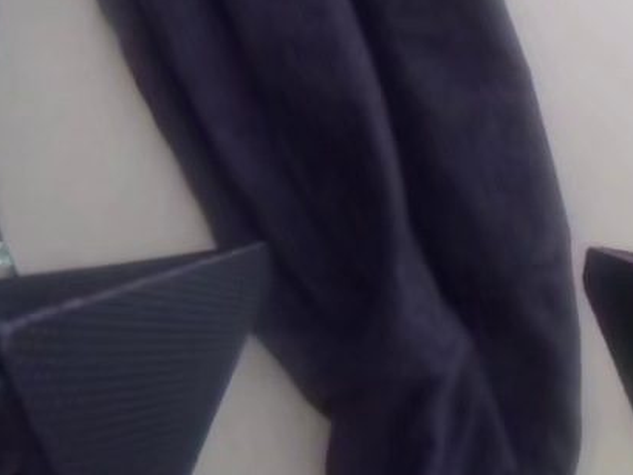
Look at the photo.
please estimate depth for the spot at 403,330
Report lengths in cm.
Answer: Approximately 19.9cm.
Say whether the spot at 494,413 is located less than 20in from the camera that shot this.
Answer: Yes.
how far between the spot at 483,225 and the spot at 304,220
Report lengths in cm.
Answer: Approximately 7.4cm.
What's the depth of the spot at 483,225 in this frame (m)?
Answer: Approximately 0.183m.
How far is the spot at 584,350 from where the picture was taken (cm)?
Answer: Approximately 18.8cm.
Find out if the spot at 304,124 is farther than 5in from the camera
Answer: Yes.
